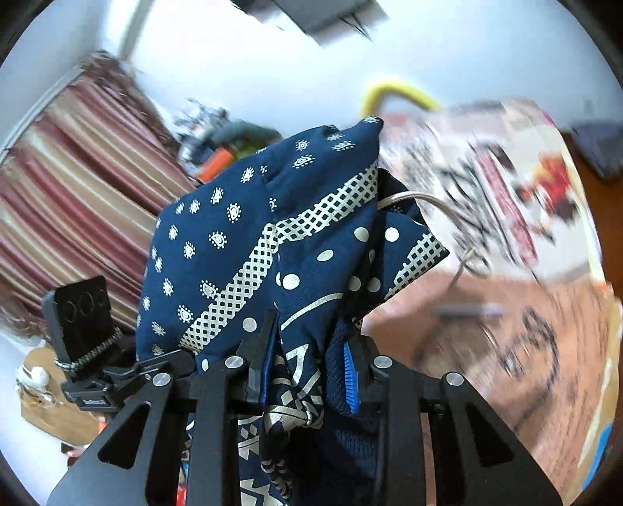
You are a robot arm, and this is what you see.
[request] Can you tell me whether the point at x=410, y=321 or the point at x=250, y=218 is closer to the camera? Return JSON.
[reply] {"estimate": "point at x=250, y=218"}
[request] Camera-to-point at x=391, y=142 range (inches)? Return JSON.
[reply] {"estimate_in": 21.4}
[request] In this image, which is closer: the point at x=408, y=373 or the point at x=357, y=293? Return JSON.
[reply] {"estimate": "point at x=408, y=373"}
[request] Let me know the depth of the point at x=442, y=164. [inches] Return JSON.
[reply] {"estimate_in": 16.9}
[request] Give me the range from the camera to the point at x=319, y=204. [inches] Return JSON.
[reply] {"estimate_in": 4.9}
